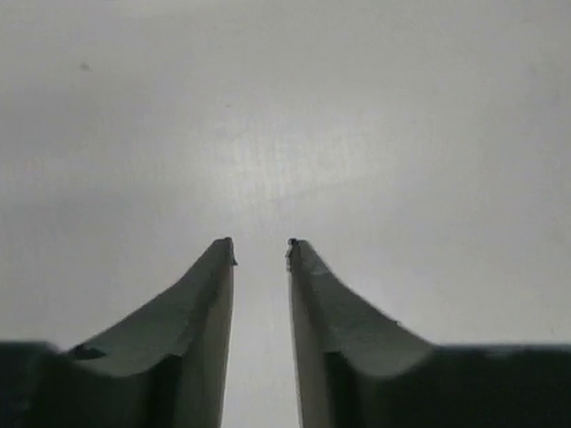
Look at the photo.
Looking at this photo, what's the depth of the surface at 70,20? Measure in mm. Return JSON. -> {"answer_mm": 301}
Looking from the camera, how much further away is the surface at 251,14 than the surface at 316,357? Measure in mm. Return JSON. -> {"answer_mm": 224}
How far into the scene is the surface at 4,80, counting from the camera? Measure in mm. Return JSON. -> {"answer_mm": 297}
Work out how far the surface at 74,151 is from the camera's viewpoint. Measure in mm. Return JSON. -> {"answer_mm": 310}
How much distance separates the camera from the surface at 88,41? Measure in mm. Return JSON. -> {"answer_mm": 304}
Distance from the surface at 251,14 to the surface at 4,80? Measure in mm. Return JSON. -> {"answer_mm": 152}
